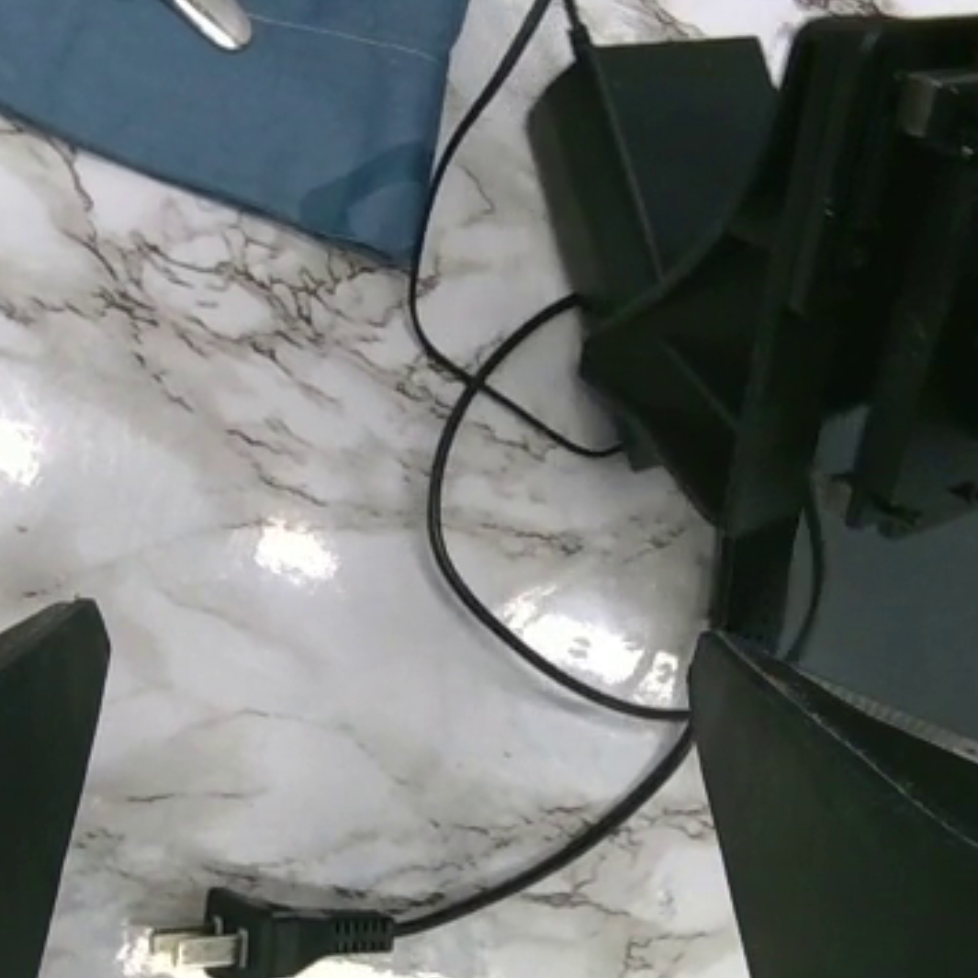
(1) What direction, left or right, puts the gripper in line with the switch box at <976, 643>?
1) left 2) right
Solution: 2
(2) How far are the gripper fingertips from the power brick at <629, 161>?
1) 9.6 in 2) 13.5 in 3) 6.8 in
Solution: 3
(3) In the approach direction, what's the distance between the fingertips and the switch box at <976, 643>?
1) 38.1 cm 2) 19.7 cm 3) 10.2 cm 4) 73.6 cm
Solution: 3
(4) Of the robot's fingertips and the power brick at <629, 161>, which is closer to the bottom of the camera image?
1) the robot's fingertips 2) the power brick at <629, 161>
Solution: 1
